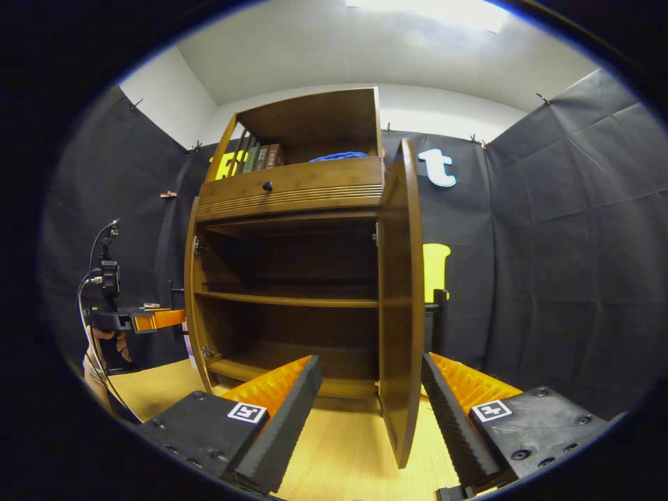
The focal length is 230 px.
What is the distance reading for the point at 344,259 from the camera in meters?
0.848

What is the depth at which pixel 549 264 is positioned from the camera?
0.546 meters

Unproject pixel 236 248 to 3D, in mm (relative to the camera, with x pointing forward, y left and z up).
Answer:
(799, 376, 12)

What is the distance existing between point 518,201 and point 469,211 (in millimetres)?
272

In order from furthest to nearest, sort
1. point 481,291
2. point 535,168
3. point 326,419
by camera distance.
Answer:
1. point 481,291
2. point 535,168
3. point 326,419

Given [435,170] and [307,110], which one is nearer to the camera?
[307,110]

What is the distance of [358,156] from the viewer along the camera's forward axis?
587 mm

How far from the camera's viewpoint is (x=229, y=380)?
57.1 cm

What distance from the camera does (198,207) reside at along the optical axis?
59.4 centimetres

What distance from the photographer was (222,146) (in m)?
0.690

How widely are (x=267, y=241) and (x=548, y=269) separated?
114.3 cm

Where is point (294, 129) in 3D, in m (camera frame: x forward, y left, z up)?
(0.870, 0.200, 0.616)

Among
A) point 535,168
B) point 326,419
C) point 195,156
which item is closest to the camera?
point 326,419

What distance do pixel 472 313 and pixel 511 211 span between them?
59.7 cm

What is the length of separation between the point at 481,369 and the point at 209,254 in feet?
4.470

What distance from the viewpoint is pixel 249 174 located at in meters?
0.575

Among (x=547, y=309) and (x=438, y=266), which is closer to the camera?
(x=547, y=309)

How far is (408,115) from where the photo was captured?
1254 mm

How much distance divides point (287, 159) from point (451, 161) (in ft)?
2.901

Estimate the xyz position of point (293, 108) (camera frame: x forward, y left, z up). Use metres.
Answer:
(0.733, 0.194, 0.650)

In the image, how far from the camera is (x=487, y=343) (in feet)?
2.744

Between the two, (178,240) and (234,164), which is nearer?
(234,164)

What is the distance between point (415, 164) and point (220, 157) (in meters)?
0.763
